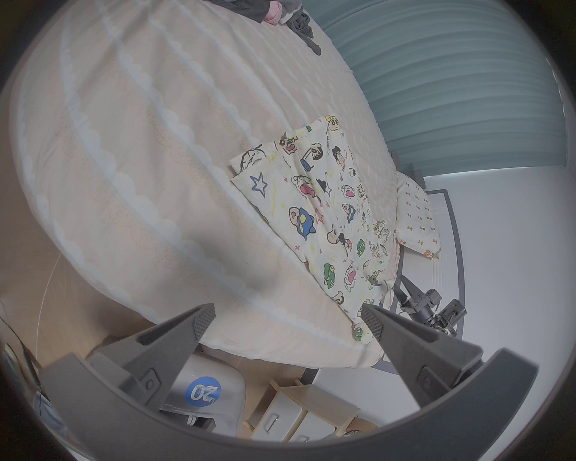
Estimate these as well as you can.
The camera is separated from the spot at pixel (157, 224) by 0.110 meters.
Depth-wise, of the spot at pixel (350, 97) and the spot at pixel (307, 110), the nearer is the spot at pixel (307, 110).
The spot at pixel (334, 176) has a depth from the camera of 0.319 meters.
